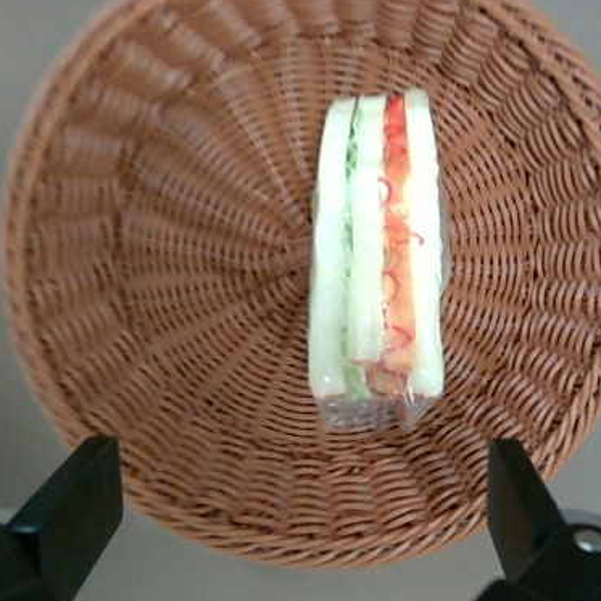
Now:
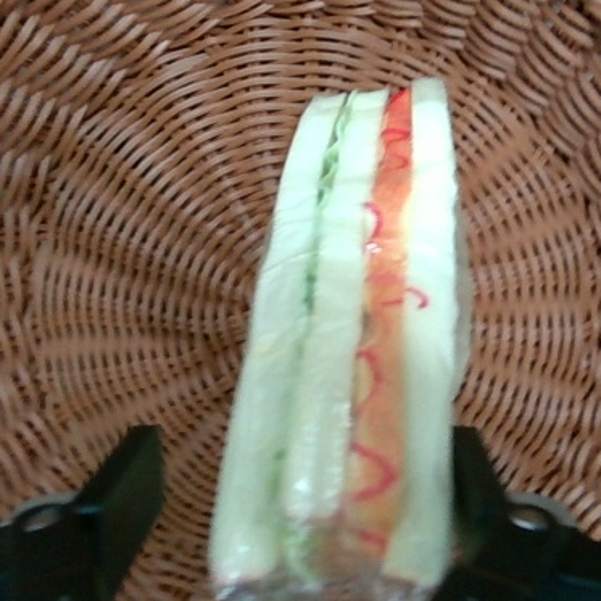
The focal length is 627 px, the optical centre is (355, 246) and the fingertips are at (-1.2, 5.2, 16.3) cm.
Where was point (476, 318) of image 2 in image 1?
[449, 257]
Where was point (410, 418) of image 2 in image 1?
[418, 309]
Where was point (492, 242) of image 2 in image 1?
[459, 204]
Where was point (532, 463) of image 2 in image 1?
[486, 360]
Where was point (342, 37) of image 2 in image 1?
[352, 53]
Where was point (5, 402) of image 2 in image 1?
[107, 320]
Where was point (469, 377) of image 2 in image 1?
[443, 299]
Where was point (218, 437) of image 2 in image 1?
[262, 345]
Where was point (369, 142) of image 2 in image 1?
[377, 135]
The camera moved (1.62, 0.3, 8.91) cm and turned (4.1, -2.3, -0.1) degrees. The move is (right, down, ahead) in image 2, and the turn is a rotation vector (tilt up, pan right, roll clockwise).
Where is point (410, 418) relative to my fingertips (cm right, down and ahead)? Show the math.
Match in image 1: (418, 309)
Lens distortion: small
Without the rotation = (418, 309) rotated by (-4.1, 2.3, 0.1) degrees = (444, 355)
Disparity in y = 355 - 418 = -63 px
Pixels from centre = 355 - 246 = 109 px
Depth = (focal length * move down - pixels from centre * move ahead) / disparity = (627 * 0.3 - 109 * 8.91) / (-63) = (188.1 - 971.19) / (-63) = -783.09 / (-63) = 12.4 cm
Right of the camera = (x - centre x) * depth / focal length = (410 - 355) * 12.4 / 627 = 1.1 cm
Down from the camera = (y - centre y) * depth / focal length = (418 - 246) * 12.4 / 627 = 3.4 cm
From the fingertips = (right, down, depth) - fingertips = (1.1, 3.4, 12.4) - (-1.2, 5.2, 16.3) = (2.3, -1.8, -3.9) cm
Would closing now pinch that exact spot? no
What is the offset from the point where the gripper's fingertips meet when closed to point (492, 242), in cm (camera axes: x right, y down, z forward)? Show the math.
Match in image 1: (459, 204)
Lens distortion: small
Without the rotation = (459, 204) rotated by (-4.1, 2.3, 0.1) degrees = (485, 249)
Disparity in x = 485 - 492 = -7 px, too small to triangulate
Estimated depth: about 22.7 cm
Right of the camera = (x - centre x) * depth / focal length = (492 - 355) * 22.7 / 627 = 5.0 cm
Down from the camera = (y - centre y) * depth / focal length = (242 - 246) * 22.7 / 627 = -0.1 cm
From the fingertips = (right, down, depth) - fingertips = (5.0, -0.1, 22.7) - (-1.2, 5.2, 16.3) = (6.2, -5.3, 6.4) cm
Would closing now pinch that exact spot? no
